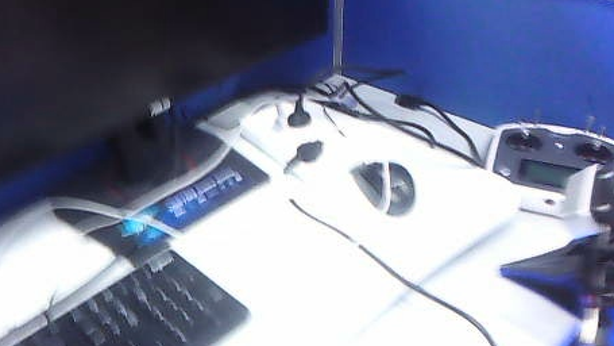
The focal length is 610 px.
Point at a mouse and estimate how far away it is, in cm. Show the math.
Pixel: (392, 196)
Opposite edges: (368, 198), (408, 171)
Size in the image = √((408 - 368)² + (198 - 171)²) = 48 px
True size ≈ 6.1 cm
Distance = focal length · true size / size in the image = 610 · 6.1 / 48 = 77.5 cm
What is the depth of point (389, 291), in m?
0.66
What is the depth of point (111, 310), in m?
0.64
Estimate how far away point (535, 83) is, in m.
0.92
